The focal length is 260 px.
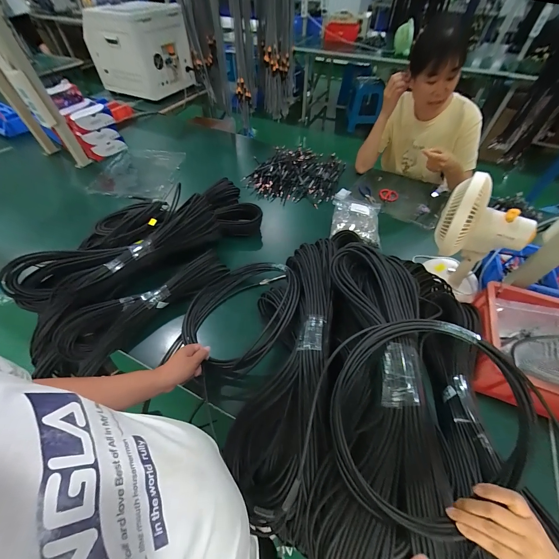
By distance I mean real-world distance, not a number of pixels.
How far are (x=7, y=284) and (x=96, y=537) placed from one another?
701 mm

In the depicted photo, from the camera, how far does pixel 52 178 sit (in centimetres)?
131.1

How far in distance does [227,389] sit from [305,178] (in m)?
0.93

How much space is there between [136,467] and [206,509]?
0.09 metres

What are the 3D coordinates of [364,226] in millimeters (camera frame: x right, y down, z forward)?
(298, -185, 918)

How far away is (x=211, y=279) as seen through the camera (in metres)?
0.77

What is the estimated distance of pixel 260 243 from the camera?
3.087 ft

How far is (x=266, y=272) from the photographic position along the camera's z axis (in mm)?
804

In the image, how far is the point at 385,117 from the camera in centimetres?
101.2

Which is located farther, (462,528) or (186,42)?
(186,42)

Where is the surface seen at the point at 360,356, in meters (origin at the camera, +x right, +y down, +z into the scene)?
(0.136, 0.129, 0.442)

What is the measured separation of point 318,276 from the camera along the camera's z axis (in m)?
0.63

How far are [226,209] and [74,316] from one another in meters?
0.53

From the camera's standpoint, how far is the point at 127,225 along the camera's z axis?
832mm

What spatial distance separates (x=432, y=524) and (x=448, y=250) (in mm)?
574

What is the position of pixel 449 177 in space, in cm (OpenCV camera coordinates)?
(70.6, -42.1, 108.6)

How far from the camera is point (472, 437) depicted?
530 mm

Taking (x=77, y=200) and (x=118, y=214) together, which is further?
(x=77, y=200)

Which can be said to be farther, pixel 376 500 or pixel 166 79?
pixel 166 79

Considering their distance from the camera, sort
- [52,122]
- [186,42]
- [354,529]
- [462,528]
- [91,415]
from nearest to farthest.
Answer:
[91,415]
[462,528]
[354,529]
[52,122]
[186,42]

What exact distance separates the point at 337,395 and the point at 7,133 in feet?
6.64

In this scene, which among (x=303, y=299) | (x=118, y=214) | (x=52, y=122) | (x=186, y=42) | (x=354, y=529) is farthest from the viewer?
(x=186, y=42)

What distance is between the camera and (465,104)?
955 millimetres
